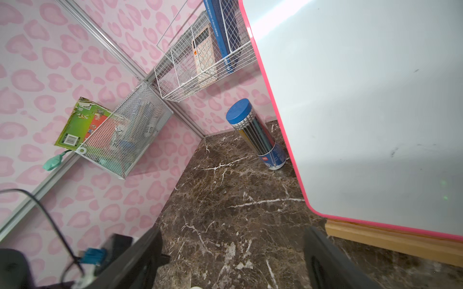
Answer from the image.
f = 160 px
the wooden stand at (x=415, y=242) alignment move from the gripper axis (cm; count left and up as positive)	-22.3, -9.7
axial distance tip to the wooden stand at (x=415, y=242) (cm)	6.4
